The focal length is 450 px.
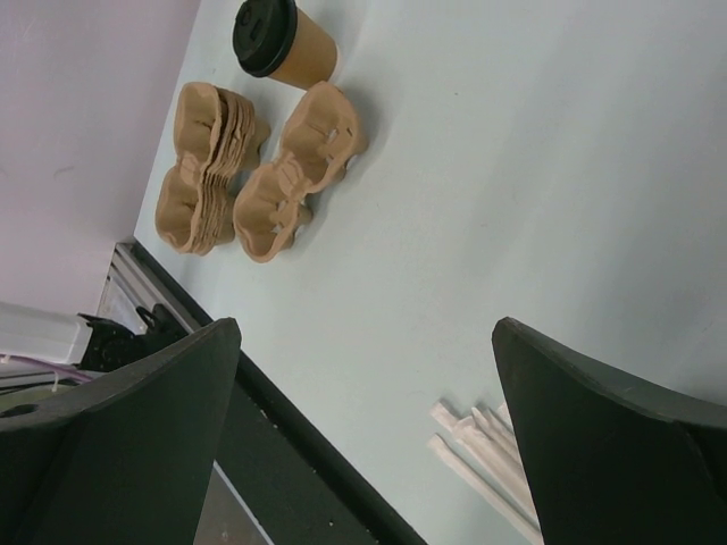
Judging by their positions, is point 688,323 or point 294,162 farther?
point 294,162

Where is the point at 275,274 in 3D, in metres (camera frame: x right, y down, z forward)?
(-0.118, -0.002, 0.564)

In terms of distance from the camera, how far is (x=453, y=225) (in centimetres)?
41.3

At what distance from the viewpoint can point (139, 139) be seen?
78.4cm

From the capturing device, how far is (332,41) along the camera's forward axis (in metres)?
0.503

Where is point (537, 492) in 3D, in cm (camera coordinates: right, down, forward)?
(4.3, 5.5, 11.3)

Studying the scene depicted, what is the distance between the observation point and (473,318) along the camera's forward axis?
396 mm

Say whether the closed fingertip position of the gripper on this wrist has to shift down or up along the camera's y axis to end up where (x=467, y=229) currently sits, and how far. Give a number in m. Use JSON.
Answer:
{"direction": "up", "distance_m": 0.058}

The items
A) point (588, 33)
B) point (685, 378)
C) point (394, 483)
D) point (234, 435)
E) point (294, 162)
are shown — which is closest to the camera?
point (685, 378)

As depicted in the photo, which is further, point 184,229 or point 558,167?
point 184,229

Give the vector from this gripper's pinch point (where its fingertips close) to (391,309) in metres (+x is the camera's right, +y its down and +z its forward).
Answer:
(0.024, 0.018, 0.302)

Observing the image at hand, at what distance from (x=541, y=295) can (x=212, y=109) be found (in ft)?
1.473

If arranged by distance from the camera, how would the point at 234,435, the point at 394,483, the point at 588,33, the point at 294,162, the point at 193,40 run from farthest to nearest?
the point at 193,40 > the point at 234,435 > the point at 294,162 > the point at 394,483 > the point at 588,33

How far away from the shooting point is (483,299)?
0.391m

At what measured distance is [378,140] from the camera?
1.554 feet

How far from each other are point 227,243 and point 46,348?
0.826 feet

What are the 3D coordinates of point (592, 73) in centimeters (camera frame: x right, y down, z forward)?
(17.6, -15.9, 34.5)

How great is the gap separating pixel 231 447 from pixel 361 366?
257 millimetres

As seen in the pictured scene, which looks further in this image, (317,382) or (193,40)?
(193,40)

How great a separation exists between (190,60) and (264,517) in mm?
701

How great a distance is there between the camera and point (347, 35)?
511 mm

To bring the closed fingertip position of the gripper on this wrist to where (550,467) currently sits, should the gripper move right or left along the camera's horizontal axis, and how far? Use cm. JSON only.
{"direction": "right", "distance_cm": 4.4}

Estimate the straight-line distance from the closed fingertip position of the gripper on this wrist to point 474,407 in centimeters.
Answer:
26.8

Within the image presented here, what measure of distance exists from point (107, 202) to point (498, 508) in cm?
80.1

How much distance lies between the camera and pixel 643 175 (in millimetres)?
320

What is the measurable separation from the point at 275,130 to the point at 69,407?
552 mm

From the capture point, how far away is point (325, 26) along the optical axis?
53.4cm
